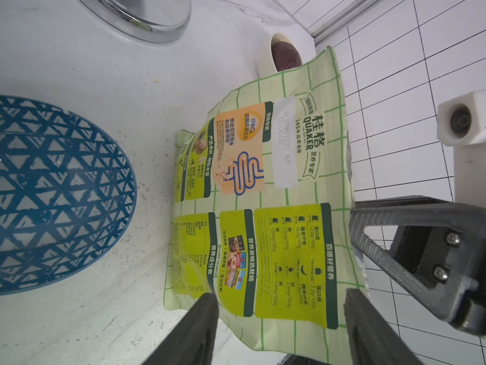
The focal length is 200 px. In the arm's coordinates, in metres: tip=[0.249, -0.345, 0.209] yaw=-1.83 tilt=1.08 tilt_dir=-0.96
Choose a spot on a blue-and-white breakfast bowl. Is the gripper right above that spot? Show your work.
Blue-and-white breakfast bowl: at (43, 195)
Spot straight below the gripper: (271, 298)
Offset right in the picture ~ -0.075 m
Offset up in the picture ~ 0.060 m
Picture right, in the arm's axes = (cos(yaw), sin(yaw)) = (cos(-1.83), sin(-1.83)) = (-0.256, -0.967)
Picture up, in the arm's axes = (-sin(yaw), cos(yaw)) = (0.967, -0.256)
Move = offset right * picture right + offset up * picture up = -0.075 * (-0.256, -0.967) + 0.060 * (0.967, -0.256) = (0.077, 0.057) m
Goal = tip + move = (0.249, -0.345) + (0.077, 0.057) = (0.326, -0.288) m
Distance to move = sqrt(0.077**2 + 0.057**2) = 0.096 m
Lined up (within 0.02 m)? 0.096 >= 0.02, so no
